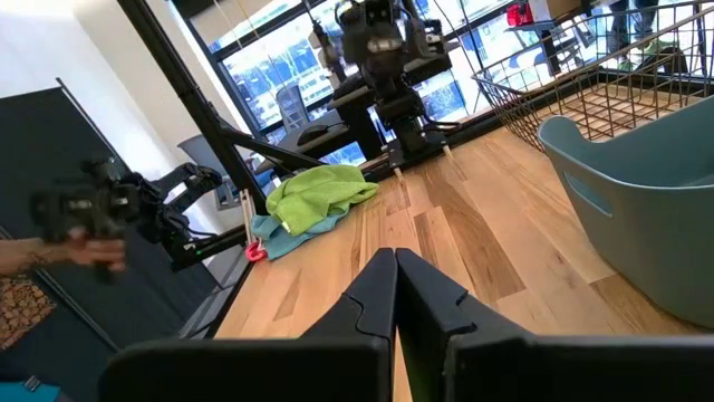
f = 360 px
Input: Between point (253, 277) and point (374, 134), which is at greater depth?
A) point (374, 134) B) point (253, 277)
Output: A
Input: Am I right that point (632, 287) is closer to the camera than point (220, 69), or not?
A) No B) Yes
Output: B
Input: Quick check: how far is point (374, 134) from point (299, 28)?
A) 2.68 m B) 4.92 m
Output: A
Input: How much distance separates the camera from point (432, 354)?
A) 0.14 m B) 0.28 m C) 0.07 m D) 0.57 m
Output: C
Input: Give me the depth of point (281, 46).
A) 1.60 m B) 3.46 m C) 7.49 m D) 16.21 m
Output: B
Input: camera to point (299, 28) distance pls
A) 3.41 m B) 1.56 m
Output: A
